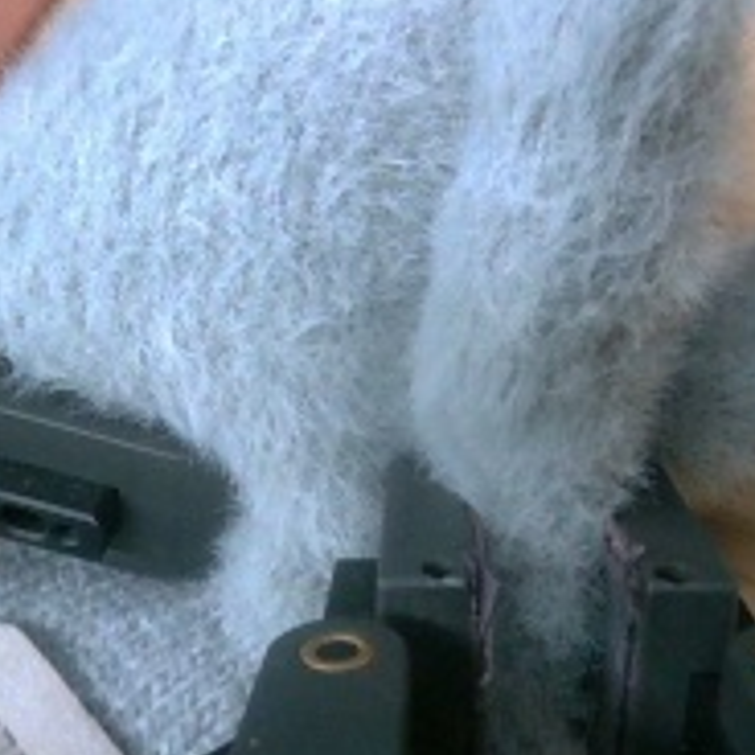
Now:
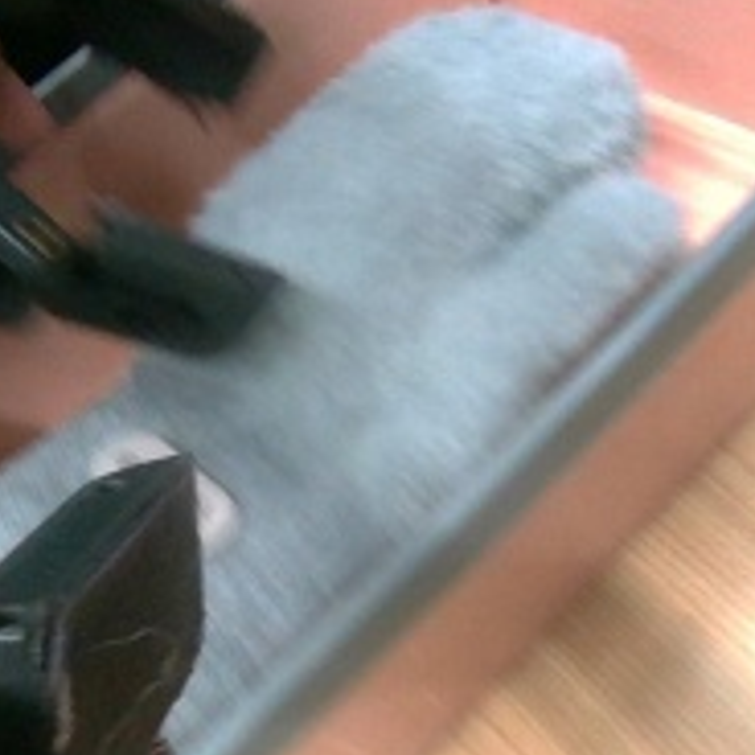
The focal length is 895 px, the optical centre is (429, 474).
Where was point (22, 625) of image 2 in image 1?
on the gripper
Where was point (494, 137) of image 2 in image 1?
out of view
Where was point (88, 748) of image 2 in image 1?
on the gripper
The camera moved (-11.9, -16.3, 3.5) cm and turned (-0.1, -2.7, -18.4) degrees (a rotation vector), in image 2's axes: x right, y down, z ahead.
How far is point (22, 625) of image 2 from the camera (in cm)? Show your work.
Match in image 1: it moves with the camera, so can't triangulate
Estimated depth ≈ 6.5 cm
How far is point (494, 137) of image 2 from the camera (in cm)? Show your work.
Match in image 1: out of view, so can't triangulate
Estimated depth ≈ 21.3 cm
